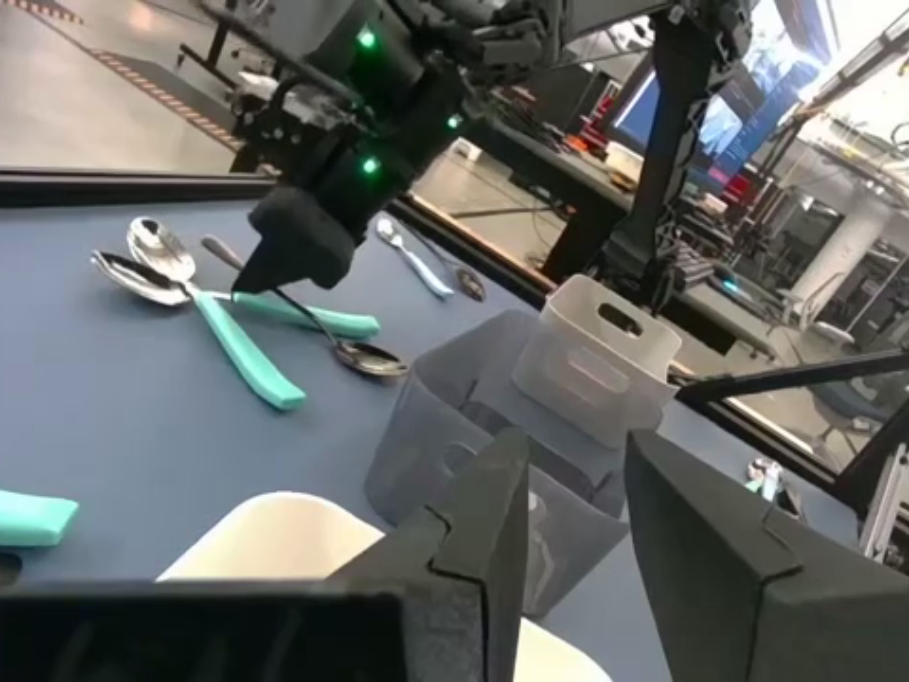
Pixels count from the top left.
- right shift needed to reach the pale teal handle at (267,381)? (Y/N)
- N
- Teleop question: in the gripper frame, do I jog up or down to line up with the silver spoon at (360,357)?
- down
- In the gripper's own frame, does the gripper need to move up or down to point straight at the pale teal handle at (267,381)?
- down
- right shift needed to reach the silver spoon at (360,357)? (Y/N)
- N
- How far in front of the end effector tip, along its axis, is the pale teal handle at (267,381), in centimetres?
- about 23.1 cm
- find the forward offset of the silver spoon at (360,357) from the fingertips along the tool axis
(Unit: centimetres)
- about 32.0 cm
